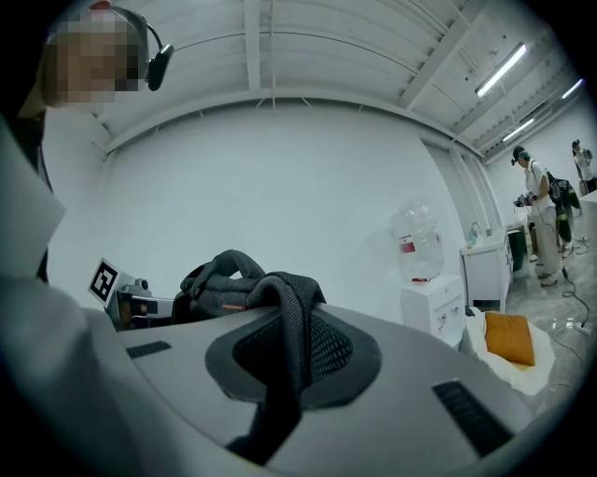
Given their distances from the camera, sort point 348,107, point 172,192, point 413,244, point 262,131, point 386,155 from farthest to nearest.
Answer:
point 348,107 > point 386,155 > point 262,131 > point 172,192 > point 413,244

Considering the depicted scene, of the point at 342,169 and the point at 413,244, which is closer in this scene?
the point at 413,244

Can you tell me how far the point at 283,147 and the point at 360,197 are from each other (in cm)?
73.1

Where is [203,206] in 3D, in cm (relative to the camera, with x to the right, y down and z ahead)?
(-64.6, -19.7, 84.3)

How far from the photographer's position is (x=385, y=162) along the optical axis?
1150 mm

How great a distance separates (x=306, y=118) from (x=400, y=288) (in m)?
1.710

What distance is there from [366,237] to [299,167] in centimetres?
70.5

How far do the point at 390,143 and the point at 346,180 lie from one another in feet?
2.965

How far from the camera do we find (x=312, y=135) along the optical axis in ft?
3.608

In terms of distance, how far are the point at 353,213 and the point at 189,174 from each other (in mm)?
1274

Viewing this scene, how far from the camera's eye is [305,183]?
972mm

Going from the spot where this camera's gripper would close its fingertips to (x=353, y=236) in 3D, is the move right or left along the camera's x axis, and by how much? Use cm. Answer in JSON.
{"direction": "right", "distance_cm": 37.7}

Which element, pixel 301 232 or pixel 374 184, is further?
pixel 374 184

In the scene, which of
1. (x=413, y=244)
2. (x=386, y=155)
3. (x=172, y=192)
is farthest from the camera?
(x=386, y=155)

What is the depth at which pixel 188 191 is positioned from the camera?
85.2 cm

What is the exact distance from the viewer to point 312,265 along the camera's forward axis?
850 mm

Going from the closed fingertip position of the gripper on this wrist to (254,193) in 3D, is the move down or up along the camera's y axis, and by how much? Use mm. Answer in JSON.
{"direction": "up", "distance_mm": 337}

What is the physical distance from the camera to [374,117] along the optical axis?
1.341 m

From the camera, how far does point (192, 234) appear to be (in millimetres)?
793

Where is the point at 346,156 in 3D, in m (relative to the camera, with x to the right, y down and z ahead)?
(0.411, -0.685, 1.089)

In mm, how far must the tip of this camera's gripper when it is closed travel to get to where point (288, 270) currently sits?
736

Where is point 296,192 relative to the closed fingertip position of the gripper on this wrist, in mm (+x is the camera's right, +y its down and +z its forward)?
(-12, -349, 839)

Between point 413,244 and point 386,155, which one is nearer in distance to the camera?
point 413,244

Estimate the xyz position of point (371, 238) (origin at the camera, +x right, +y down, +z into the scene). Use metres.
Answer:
(0.520, 0.026, 0.940)

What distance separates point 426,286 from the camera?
0.616 metres

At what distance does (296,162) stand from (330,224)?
0.546 meters

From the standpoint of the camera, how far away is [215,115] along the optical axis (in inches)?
41.45
